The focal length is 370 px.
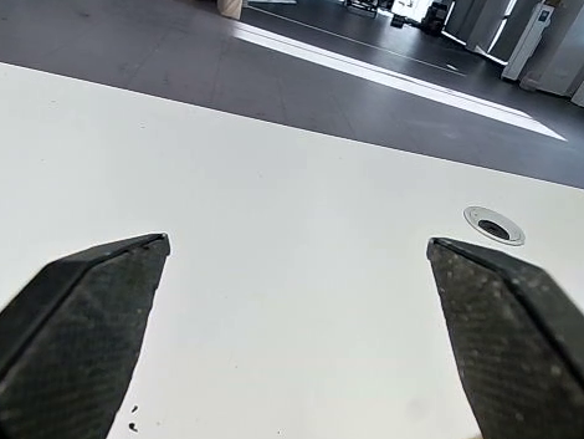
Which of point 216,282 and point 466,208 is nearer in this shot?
point 216,282

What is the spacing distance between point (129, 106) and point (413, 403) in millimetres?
338

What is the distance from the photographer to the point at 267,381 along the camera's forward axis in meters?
0.173

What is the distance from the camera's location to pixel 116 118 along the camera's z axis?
335mm

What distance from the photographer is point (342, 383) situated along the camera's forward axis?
182 mm

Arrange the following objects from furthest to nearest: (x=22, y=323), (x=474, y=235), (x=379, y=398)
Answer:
(x=474, y=235) → (x=379, y=398) → (x=22, y=323)

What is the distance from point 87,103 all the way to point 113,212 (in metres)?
0.158

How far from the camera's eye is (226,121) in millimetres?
388

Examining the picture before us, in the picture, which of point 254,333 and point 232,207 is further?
point 232,207

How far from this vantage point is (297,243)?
0.262 meters

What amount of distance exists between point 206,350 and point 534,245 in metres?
0.320

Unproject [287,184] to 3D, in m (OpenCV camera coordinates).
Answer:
(-0.004, -0.030, 0.322)

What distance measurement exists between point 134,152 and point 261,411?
0.224 m

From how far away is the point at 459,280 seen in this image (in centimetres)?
8.2

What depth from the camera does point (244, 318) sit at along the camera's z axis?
19.9 cm

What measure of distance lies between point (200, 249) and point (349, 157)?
21.9cm

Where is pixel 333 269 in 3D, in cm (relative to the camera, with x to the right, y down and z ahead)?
(2.8, 3.3, 24.9)

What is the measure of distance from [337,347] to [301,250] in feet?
0.250

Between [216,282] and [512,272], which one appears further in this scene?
[216,282]

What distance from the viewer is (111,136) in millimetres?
312

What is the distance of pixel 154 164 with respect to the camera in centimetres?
29.5

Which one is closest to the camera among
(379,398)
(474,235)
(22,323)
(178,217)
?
(22,323)

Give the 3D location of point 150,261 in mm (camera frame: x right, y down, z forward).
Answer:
(-35, 10, 94)
